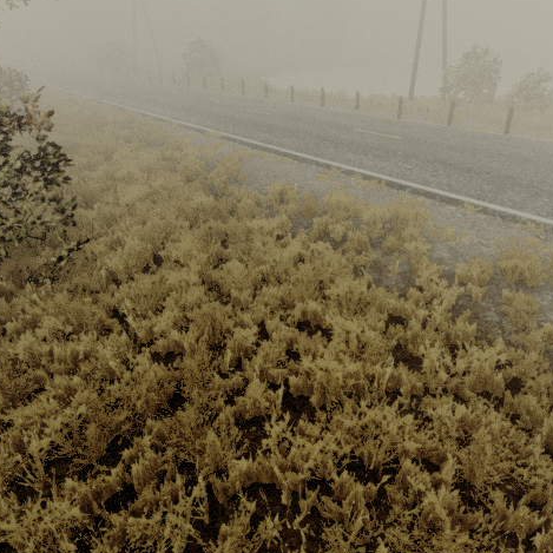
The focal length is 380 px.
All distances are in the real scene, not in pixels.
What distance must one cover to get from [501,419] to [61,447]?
467 cm

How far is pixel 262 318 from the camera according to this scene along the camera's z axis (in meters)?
5.75

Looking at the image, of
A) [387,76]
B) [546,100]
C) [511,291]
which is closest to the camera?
[511,291]

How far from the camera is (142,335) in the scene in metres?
5.41

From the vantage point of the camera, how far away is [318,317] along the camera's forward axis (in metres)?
5.53

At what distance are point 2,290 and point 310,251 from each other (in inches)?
201

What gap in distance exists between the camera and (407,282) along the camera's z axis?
613cm

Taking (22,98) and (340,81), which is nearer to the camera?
(22,98)

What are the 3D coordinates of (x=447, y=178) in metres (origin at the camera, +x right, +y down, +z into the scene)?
(4.48, -2.58, 9.34)

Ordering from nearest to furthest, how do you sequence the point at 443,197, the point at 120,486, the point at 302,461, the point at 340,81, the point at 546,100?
the point at 302,461 < the point at 120,486 < the point at 443,197 < the point at 546,100 < the point at 340,81

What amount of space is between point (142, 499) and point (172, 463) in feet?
1.15

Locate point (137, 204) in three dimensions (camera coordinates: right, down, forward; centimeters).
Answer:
(-297, -159, 824)

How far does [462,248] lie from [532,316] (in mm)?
2223

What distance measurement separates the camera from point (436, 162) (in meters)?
10.4

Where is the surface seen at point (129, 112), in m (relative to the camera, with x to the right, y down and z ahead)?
(-6.67, -7.53, 17.03)

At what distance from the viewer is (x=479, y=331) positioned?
16.9ft

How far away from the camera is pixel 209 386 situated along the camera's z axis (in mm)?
4595

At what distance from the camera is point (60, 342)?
5.48 metres

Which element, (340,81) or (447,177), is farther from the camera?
(340,81)

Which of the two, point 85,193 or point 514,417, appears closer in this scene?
point 514,417

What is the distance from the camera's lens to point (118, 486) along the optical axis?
3.87 metres

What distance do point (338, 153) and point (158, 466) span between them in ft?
33.4
